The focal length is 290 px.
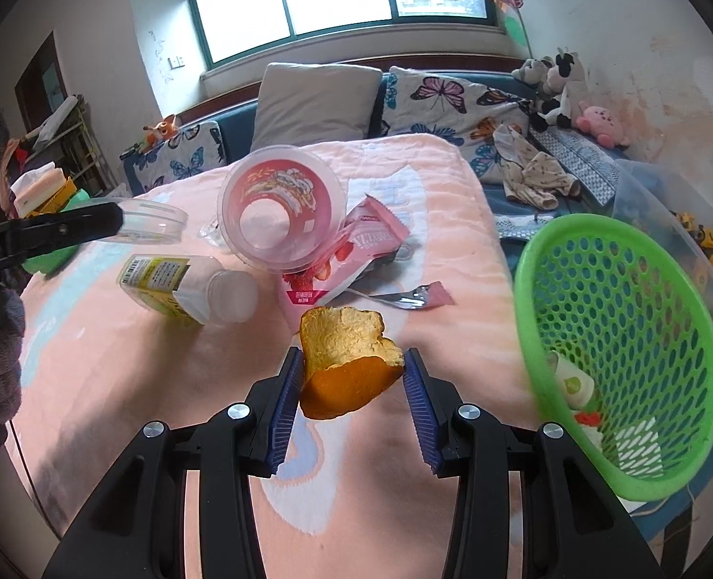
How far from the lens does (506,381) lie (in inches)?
6.13

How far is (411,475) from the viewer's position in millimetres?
133

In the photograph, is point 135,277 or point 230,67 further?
point 230,67

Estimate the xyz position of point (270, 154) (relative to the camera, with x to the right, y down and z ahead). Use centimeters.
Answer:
(-6.0, -9.5, 18.5)

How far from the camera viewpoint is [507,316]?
187 millimetres

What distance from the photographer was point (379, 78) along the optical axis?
928 millimetres

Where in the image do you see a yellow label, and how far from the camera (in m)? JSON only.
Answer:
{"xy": [158, 276], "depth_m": 0.209}

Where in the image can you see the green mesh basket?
[622,346]

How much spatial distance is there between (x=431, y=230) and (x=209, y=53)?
229.4cm

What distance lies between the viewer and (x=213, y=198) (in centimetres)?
42.7

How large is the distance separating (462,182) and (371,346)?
29.1 cm

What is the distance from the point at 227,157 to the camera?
3.904 ft

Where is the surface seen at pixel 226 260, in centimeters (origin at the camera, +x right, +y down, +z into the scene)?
(-14.0, -3.1, 29.4)

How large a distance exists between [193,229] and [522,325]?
1.335ft

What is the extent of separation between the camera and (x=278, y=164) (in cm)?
19.5

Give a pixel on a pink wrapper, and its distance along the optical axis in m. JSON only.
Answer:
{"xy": [351, 256], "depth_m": 0.210}

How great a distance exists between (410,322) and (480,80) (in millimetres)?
1227

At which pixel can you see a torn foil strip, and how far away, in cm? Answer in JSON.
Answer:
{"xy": [413, 298], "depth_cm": 21.6}

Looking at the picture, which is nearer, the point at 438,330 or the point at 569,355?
the point at 438,330

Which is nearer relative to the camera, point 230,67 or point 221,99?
point 221,99

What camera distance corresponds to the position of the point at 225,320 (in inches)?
8.11
